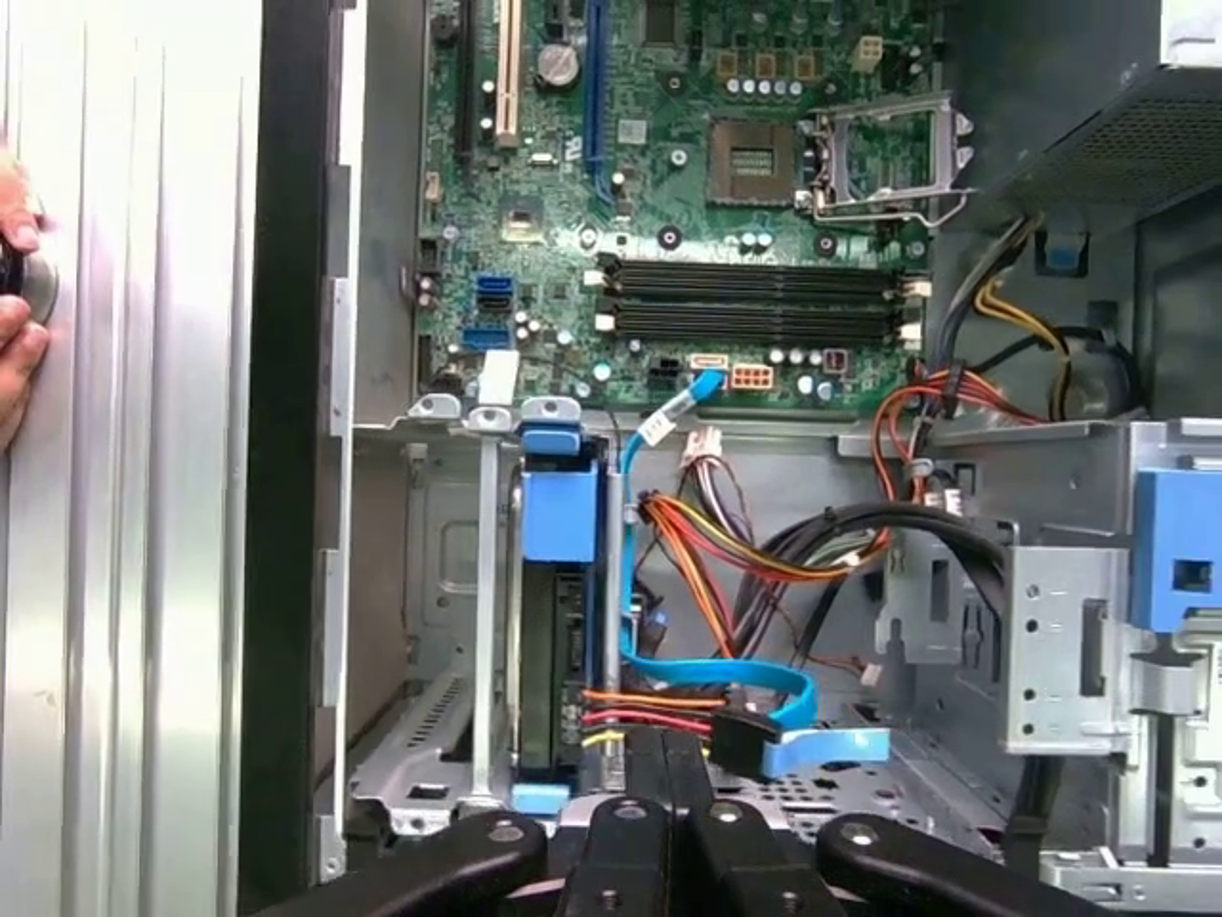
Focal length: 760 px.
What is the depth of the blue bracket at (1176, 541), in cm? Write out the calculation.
Actual span ≈ 4.4 cm
Edges: (1176, 470), (1176, 629)
Span in pixels = 629 - 470 = 159 px
Distance from the camera = focal length × actual span / span in pixels = 760 × 4.4 / 159 = 21.0 cm
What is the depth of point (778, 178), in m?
0.36
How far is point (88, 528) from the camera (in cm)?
38.0
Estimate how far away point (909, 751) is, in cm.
32.4
